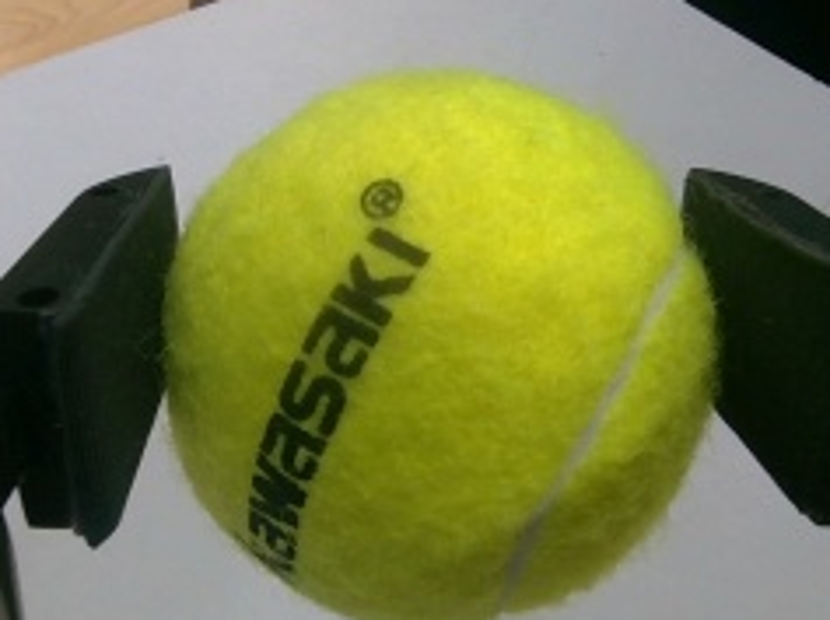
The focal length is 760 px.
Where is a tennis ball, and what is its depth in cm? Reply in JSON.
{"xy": [443, 302], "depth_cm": 6.1}
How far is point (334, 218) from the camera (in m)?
0.065
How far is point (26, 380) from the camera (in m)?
0.071
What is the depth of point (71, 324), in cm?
7.0
